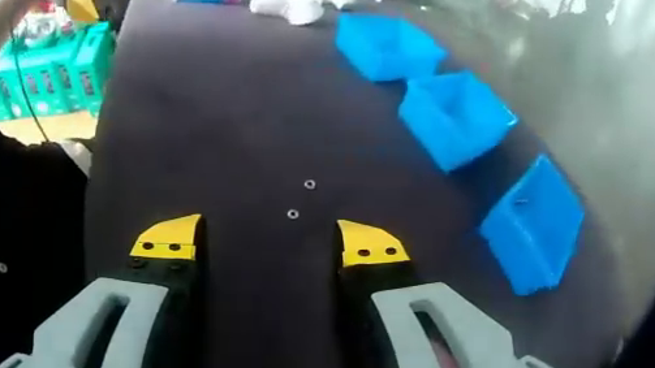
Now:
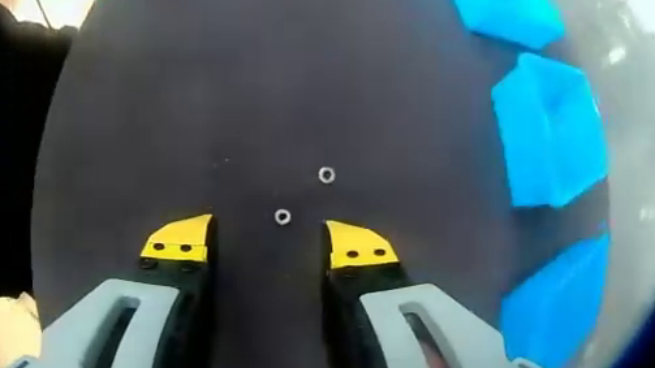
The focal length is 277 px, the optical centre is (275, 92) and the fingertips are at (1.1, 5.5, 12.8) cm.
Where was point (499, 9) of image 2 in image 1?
[390, 59]
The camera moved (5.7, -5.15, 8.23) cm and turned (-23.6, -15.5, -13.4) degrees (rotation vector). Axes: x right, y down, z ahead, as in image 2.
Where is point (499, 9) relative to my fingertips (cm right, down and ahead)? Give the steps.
Same point in image 1: (390, 59)
Lens distortion: too large to triangulate
Estimated depth ≈ 18.7 cm
Right of the camera ≈ 20.9 cm
Down from the camera ≈ -7.7 cm
Offset = (right, down, depth) − fingertips = (20.9, -7.7, 18.7) − (1.1, 5.5, 12.8) = (19.8, -13.2, 5.9) cm
Would closing now pinch that exact spot? no
